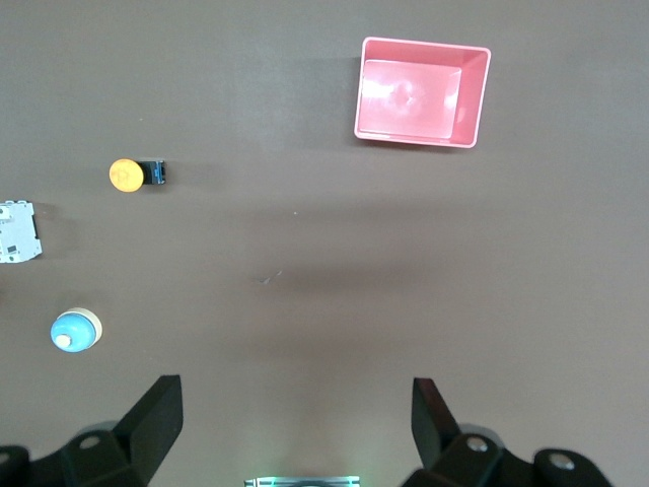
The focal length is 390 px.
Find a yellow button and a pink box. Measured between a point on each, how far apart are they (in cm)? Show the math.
Yellow button: at (127, 175), depth ~ 46.3 cm
Pink box: at (420, 88), depth ~ 50.8 cm
Offset in the image plane ~ 37.8 cm
Depth offset = 50.8 - 46.3 = 4.5 cm
Straight-line distance = sqrt(offset in the image plane**2 + depth offset**2) = sqrt(37.8**2 + 4.5**2) = 38.1 cm
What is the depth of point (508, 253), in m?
0.567
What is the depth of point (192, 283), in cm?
57.5
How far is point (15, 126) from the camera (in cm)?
51.6
